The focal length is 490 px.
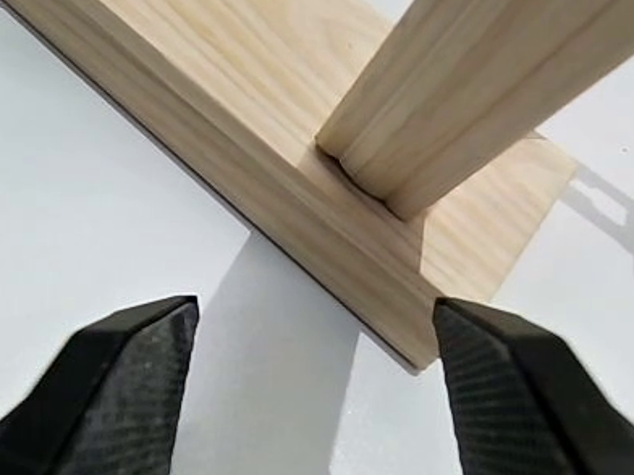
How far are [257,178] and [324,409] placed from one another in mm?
69

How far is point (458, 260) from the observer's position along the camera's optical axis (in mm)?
144

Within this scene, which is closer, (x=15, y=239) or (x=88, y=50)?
(x=15, y=239)

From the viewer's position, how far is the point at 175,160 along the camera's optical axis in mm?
161

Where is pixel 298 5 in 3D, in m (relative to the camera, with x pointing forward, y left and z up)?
(0.219, 0.008, 0.096)

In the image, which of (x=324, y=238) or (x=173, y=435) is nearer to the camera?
(x=173, y=435)

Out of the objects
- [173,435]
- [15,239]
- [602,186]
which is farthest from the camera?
[602,186]

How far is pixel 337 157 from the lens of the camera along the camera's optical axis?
0.150m

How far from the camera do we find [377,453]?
0.117 m

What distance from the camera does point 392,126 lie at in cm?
13.2

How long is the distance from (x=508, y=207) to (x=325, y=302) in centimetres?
8.1

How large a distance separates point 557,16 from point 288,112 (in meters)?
0.079

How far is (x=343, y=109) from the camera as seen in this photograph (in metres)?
0.141

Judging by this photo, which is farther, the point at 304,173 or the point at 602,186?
the point at 602,186

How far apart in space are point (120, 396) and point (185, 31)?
13.4 cm

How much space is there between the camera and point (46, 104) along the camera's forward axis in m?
0.156

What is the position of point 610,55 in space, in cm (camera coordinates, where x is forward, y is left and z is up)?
(10.3, -5.9, 3.6)

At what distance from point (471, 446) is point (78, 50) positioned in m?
0.170

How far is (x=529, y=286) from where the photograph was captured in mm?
191

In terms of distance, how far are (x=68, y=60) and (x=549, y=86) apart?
0.152 m

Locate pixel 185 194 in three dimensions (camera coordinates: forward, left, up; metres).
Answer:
(0.153, 0.040, 0.013)

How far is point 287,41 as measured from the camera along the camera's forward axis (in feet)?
0.630

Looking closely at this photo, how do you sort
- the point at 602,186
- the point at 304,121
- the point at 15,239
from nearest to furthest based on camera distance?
the point at 15,239
the point at 304,121
the point at 602,186
